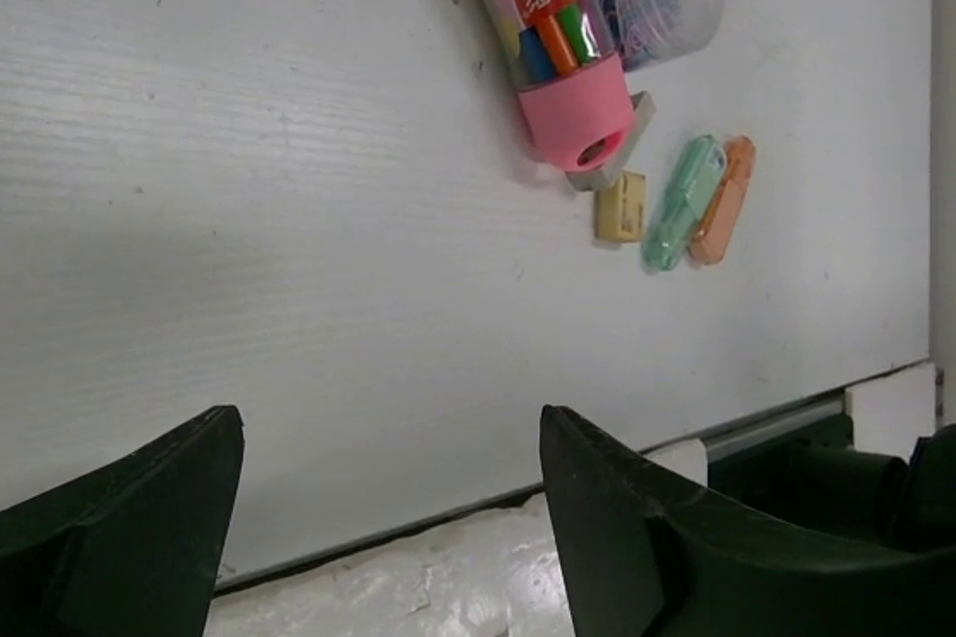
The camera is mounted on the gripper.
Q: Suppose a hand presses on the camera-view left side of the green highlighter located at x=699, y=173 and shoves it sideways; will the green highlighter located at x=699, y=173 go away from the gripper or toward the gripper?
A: away from the gripper
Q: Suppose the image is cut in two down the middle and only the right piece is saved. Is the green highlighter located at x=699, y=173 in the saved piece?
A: yes
